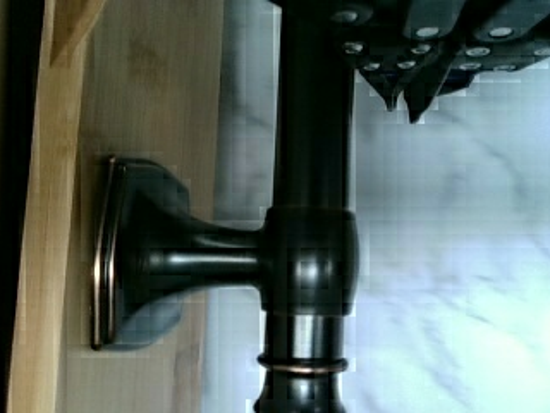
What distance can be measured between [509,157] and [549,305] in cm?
6.6

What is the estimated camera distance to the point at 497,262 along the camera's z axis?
9.03 inches

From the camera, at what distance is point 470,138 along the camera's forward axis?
235mm

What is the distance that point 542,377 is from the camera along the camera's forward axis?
22.3 cm

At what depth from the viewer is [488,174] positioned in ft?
0.763

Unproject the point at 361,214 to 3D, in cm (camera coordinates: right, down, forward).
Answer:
(4.0, 0.4, 24.2)

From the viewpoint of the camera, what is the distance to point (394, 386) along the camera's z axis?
9.18 inches

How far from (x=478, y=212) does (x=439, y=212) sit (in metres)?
0.017

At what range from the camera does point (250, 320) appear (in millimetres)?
246

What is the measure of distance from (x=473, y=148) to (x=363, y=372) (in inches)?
4.40

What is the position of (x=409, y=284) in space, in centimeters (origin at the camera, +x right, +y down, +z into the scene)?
(6.0, 3.5, 23.5)

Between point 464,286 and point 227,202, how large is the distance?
11.3 centimetres

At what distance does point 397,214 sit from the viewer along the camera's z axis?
9.40 inches

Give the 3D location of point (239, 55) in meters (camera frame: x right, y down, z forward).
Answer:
(-0.017, -0.071, 0.252)

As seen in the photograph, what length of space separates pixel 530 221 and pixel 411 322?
2.70 inches

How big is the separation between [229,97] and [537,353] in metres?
0.178

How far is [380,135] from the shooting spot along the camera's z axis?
243 mm

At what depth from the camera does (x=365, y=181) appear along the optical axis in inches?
9.57
